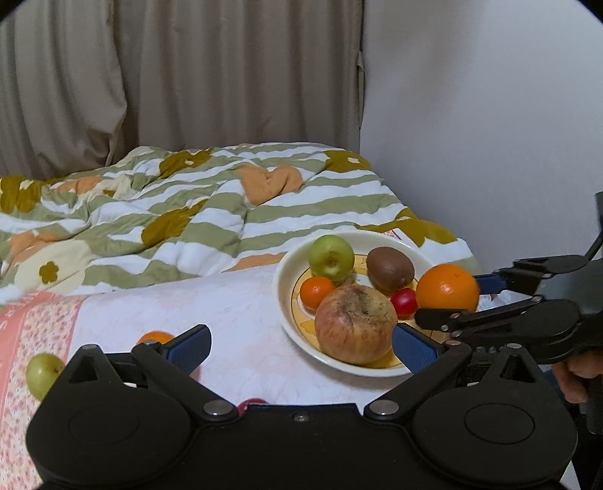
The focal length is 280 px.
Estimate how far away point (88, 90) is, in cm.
75.8
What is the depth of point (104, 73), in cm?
74.5
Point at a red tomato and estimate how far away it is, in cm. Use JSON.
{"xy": [405, 300], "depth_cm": 28.2}
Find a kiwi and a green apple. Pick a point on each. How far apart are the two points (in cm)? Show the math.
Kiwi: at (390, 271), depth ≈ 29.8 cm
Green apple: at (331, 254), depth ≈ 29.9 cm
Offset across the image ≈ 6.8 cm
Depth offset = 29.9 - 29.8 = 0.1 cm
Distance = sqrt(offset across the image^2 + depth offset^2) = sqrt(6.8^2 + 0.1^2) = 6.8 cm
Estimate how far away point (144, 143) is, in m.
1.116
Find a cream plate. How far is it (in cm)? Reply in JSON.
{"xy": [292, 267], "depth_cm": 31.6}
